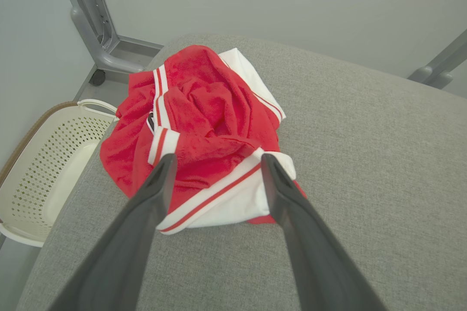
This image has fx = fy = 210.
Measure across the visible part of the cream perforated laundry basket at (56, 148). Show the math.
Actual span ≈ 32.9 cm
Opposite edges: (5, 236), (85, 99)
Span in pixels = √((85 − 5)² + (236 − 99)²) = 159 px
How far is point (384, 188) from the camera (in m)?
0.223
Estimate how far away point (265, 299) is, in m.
0.178
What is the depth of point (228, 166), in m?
0.170
